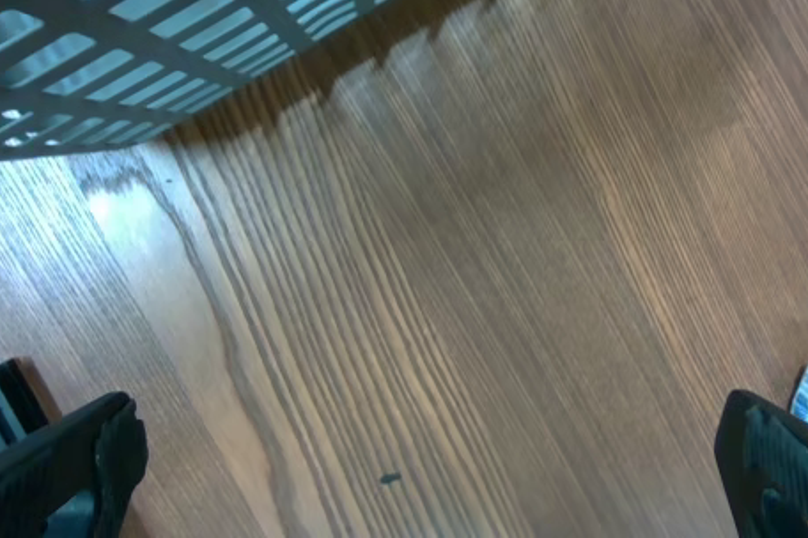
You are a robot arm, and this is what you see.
the light grey slatted basket at <73, 16> forward distance from tips along the gripper's axis (mm): 73
the light grey slatted basket at <73, 16> height off gripper centerline, wrist view (mm): 56 up
left/right shift for the light grey slatted basket at <73, 16> (mm): 85 to the left
